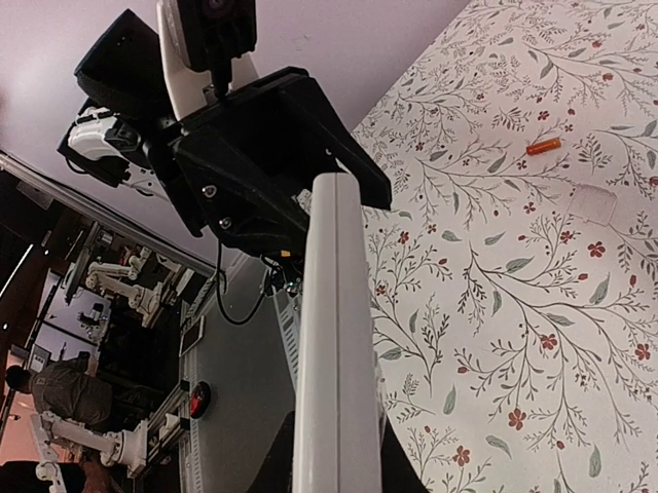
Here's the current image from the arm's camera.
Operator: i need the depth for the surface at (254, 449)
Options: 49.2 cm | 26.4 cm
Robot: 49.2 cm
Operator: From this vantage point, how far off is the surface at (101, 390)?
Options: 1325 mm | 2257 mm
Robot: 2257 mm
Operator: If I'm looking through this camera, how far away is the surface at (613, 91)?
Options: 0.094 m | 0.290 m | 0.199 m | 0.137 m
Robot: 0.290 m
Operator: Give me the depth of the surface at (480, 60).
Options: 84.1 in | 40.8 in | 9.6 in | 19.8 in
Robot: 19.8 in
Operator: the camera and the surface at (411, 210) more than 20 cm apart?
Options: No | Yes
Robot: Yes
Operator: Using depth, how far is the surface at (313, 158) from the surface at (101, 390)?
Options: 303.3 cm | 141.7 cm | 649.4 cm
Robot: 303.3 cm
